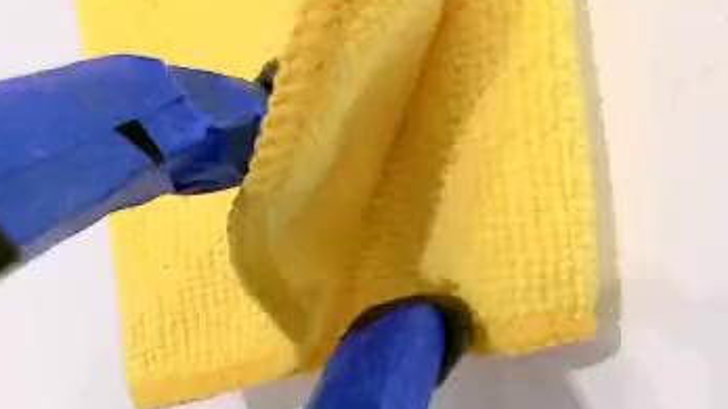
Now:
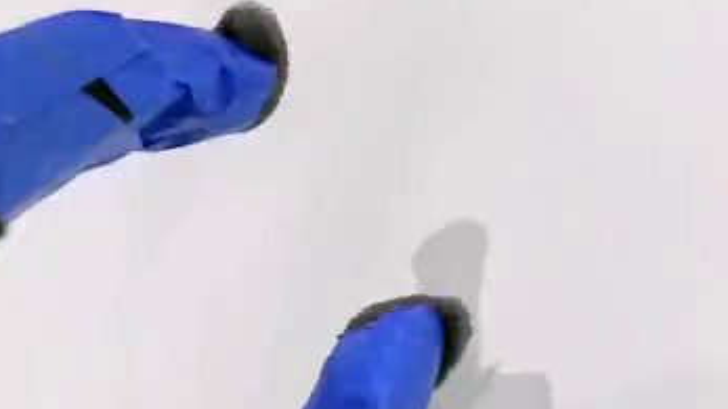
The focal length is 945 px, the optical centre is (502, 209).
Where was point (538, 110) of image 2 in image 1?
[720, 369]
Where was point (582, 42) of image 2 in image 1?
out of view
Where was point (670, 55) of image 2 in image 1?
out of view
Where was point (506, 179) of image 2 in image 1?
out of view
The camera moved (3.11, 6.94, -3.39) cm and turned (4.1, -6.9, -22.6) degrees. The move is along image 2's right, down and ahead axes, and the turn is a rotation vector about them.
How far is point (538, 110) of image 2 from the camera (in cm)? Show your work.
In image 1: (720, 369)
Lens distortion: small
Corrected for the turn = (720, 369) rotated by (-4.1, 6.9, 22.6) degrees = (749, 543)
Parallax in y = 543 − 110 = 433 px
Pixels from centre = 543 − 209 = 334 px
Depth = (focal length × move down − pixels from centre × move ahead) / parallax = (945 × 6.94 − 334 × (-3.39)) / 433 = (6558.3 − (-1132.26)) / 433 = 7690.56 / 433 = 17.8 cm
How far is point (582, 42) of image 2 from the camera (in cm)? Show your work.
In image 1: out of view, so can't triangulate
Depth by eye ≈ 17.5 cm
